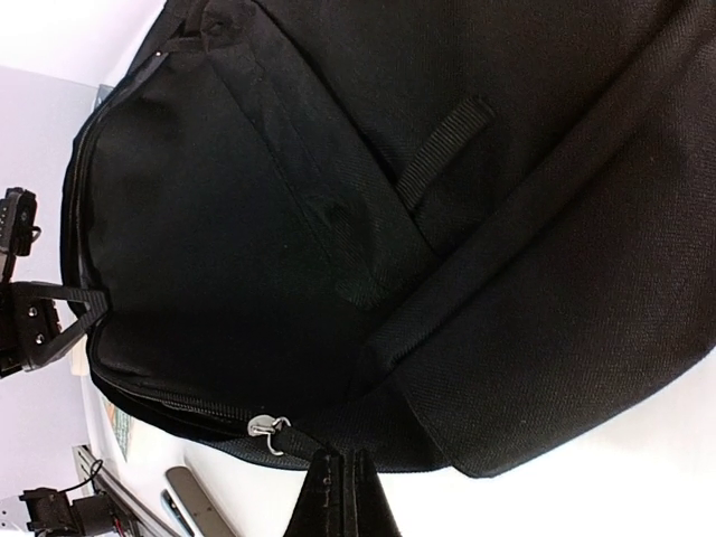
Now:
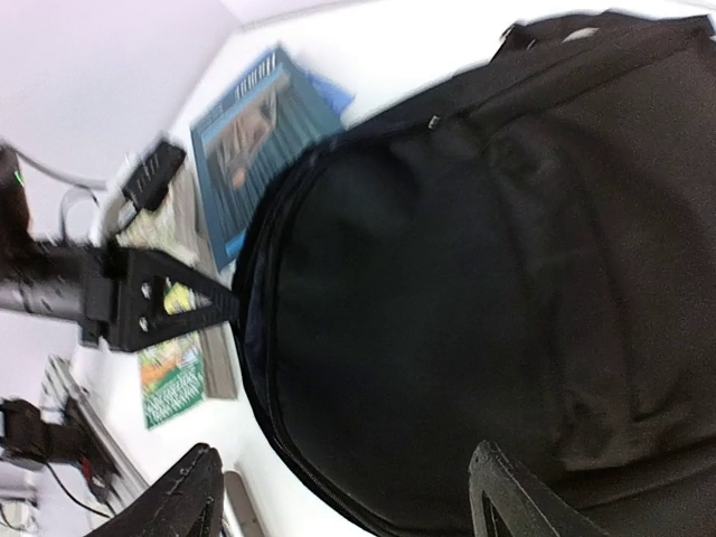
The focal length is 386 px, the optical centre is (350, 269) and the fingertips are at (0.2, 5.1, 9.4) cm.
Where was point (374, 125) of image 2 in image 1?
[124, 89]
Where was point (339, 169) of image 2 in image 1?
[108, 137]
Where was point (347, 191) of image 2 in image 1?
[120, 152]
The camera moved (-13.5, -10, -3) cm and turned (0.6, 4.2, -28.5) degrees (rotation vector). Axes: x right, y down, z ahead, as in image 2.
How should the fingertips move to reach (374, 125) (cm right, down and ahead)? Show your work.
Match in image 1: (124, 89)
Lens distortion: too large to triangulate
Depth by eye ≈ 26.9 cm
Right of the camera ≈ 1.8 cm
Down from the camera ≈ -10.5 cm
Offset = (right, down, depth) - fingertips = (1.8, -10.5, 26.9) - (0.2, 5.1, 9.4) = (1.6, -15.6, 17.5) cm
Between the fingers? no
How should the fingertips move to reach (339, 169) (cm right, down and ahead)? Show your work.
Match in image 1: (108, 137)
Lens distortion: too large to triangulate
Depth by eye ≈ 27.8 cm
Right of the camera ≈ -0.8 cm
Down from the camera ≈ -7.4 cm
Offset = (right, down, depth) - fingertips = (-0.8, -7.4, 27.8) - (0.2, 5.1, 9.4) = (-1.0, -12.5, 18.4) cm
Between the fingers? no
